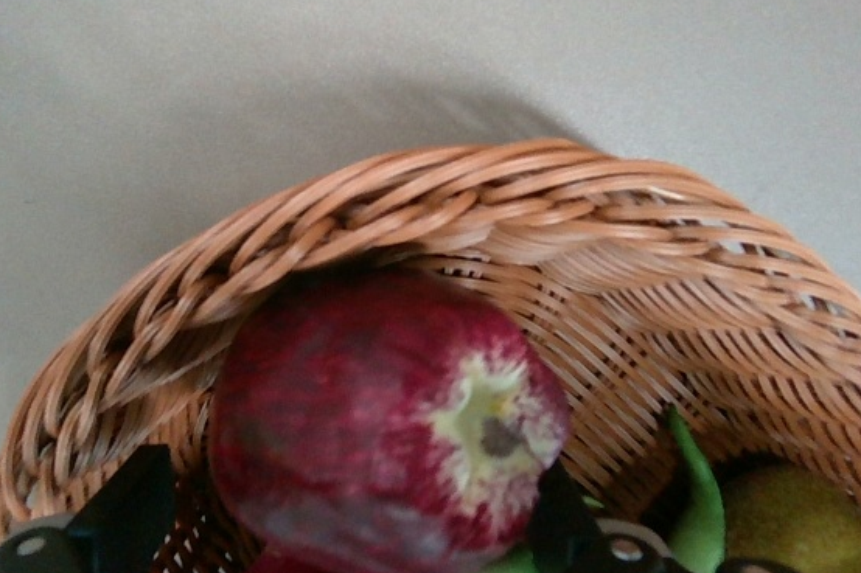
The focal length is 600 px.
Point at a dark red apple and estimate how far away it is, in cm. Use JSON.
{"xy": [379, 420], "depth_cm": 11.2}
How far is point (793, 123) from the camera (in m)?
0.191
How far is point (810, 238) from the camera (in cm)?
20.5
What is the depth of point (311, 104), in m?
0.178
